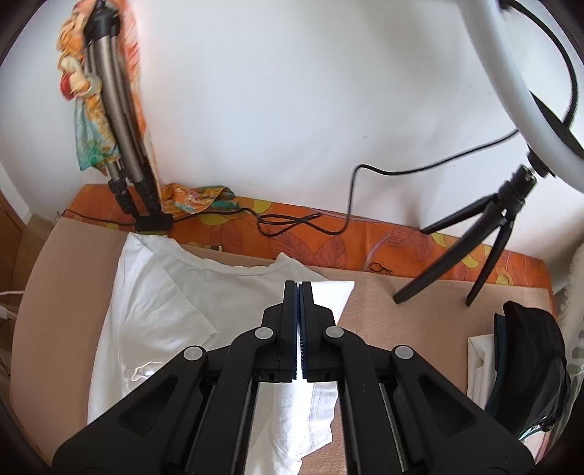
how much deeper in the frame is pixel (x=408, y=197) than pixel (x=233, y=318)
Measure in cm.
4.4 cm
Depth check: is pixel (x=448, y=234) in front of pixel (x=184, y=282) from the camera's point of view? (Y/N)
N
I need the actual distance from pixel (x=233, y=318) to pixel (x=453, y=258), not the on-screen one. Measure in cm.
23.5 cm
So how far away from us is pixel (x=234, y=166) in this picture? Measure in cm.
26.3 cm
